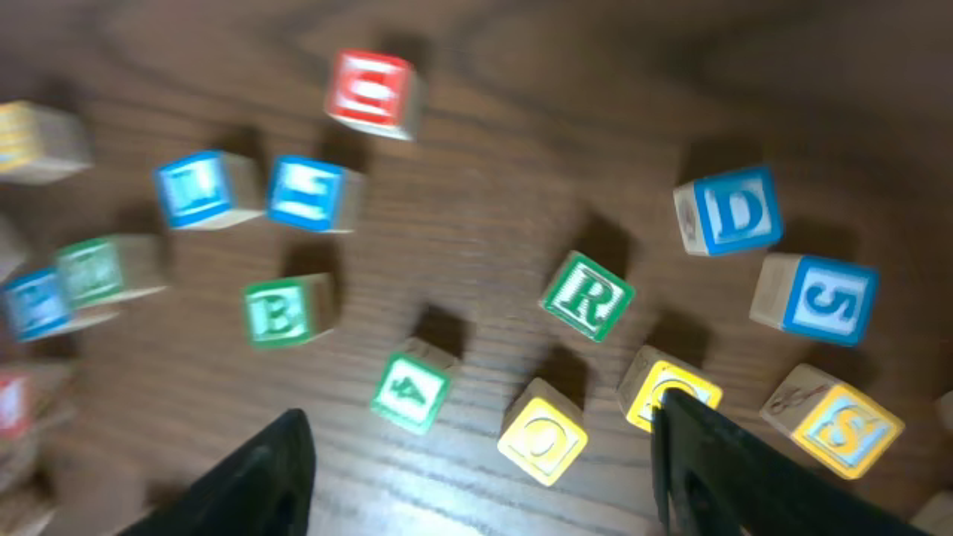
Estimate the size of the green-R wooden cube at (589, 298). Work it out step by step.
Physical span ≈ 3.1 cm
Opposite edges: (556, 276), (618, 317)
Span in the image = √((618 - 556)² + (317 - 276)²) = 74 px
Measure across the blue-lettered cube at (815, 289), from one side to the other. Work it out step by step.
Physical span ≈ 3.1 cm
Opposite edges: (805, 334), (823, 259)
Span in the image = √((823 - 805)² + (334 - 259)²) = 77 px
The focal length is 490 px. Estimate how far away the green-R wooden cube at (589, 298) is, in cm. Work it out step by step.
Distance = focal length × physical span / span in the image = 490 × 3.1 / 74 = 20.5 cm
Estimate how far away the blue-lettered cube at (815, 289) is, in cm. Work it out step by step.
Distance = focal length × physical span / span in the image = 490 × 3.1 / 77 = 19.7 cm
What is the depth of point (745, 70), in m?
0.22
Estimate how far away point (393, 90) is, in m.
0.21
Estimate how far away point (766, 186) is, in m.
0.19
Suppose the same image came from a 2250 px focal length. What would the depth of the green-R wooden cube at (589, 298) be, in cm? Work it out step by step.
Distance = focal length × physical span / span in the image = 2250 × 3.1 / 74 = 94.3 cm
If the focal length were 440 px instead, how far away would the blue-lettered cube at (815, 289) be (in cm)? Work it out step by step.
Distance = focal length × physical span / span in the image = 440 × 3.1 / 77 = 17.7 cm
